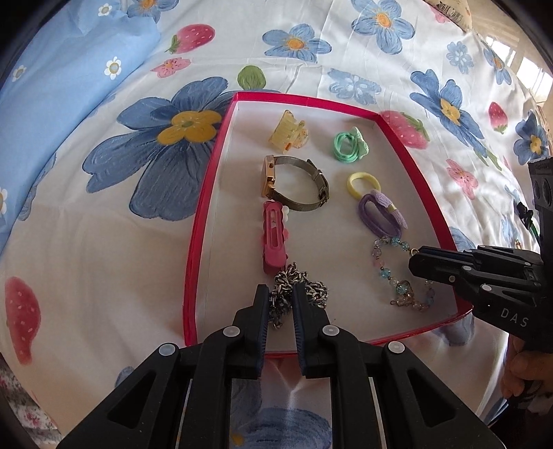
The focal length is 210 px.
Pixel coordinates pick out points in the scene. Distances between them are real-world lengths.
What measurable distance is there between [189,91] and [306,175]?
0.25m

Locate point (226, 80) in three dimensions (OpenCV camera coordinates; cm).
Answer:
(-9.1, -26.2, 27.9)

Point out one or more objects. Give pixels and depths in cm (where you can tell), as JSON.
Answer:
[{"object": "beaded bracelet", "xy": [397, 272]}, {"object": "red-rimmed tray", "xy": [194, 255], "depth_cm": 12.0}, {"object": "watch", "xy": [294, 186], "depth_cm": 18.8}, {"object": "pink hair clip", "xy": [272, 238], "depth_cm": 14.9}, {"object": "sheet", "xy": [103, 259], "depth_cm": 12.2}, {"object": "silver chain", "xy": [316, 292]}]

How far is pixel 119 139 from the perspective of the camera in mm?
197

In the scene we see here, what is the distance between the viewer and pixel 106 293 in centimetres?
11.0

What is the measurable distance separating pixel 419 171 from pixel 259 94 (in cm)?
22.0

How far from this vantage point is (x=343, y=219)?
0.18 metres

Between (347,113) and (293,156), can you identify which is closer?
(293,156)

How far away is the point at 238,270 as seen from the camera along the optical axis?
14.1cm

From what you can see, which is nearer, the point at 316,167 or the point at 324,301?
the point at 324,301

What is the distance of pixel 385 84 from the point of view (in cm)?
33.6

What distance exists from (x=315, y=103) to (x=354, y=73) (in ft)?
0.70

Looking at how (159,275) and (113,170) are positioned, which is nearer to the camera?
(159,275)

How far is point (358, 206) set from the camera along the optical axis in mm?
187

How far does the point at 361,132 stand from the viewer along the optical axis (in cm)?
25.3

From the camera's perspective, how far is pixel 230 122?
206mm

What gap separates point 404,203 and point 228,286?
0.19 m

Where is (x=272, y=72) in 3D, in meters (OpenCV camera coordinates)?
(-0.013, -0.291, 0.294)
